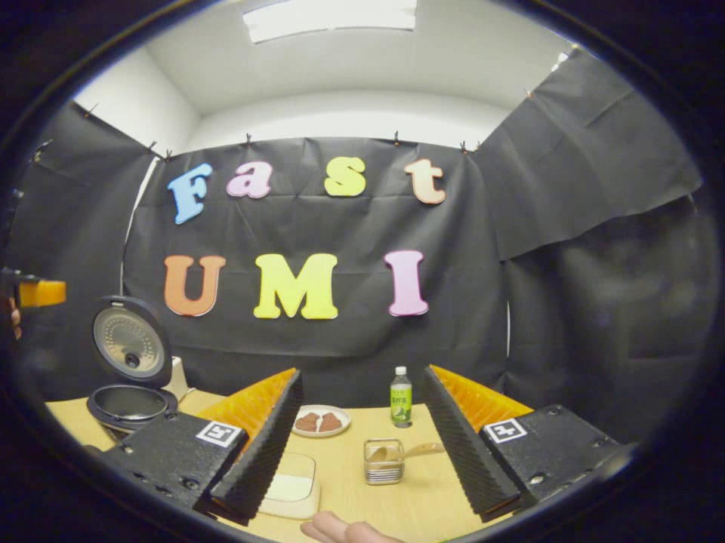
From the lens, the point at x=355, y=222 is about 41 in away.
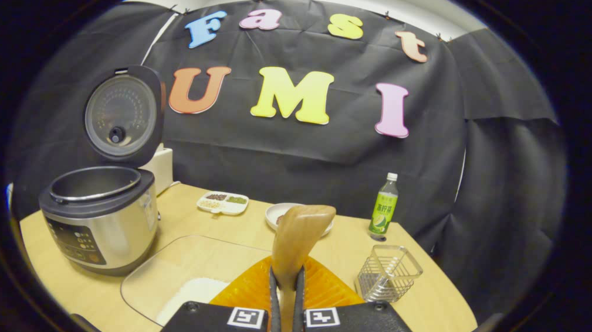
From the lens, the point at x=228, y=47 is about 28 in away.
